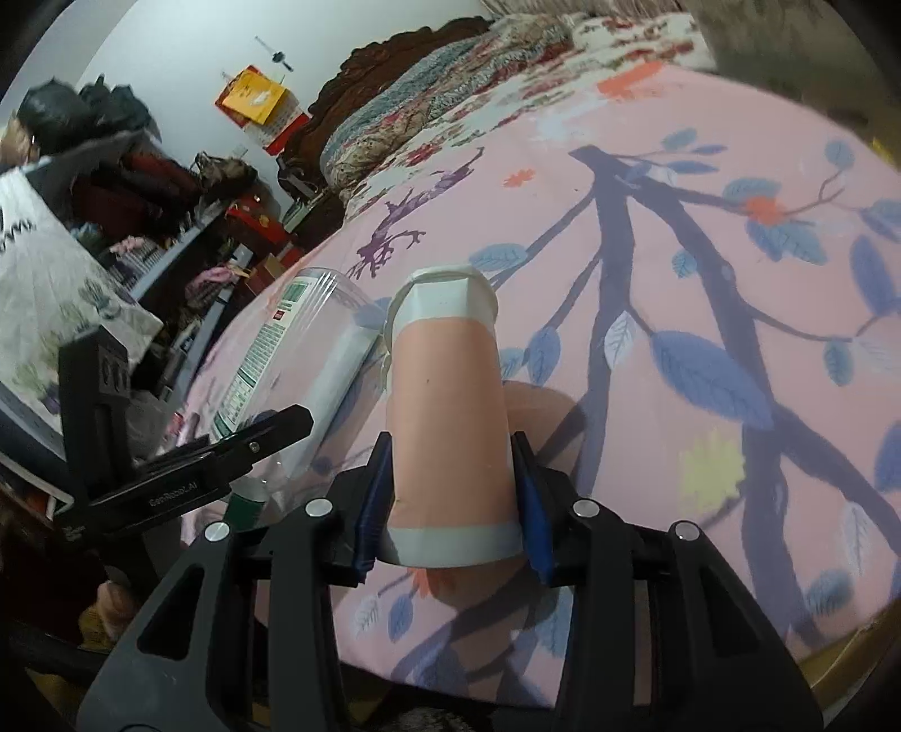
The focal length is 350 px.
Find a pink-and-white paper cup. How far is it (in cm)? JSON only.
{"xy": [455, 514], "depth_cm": 8.3}
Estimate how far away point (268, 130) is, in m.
1.716
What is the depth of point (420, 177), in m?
0.477
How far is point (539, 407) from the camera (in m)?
0.137
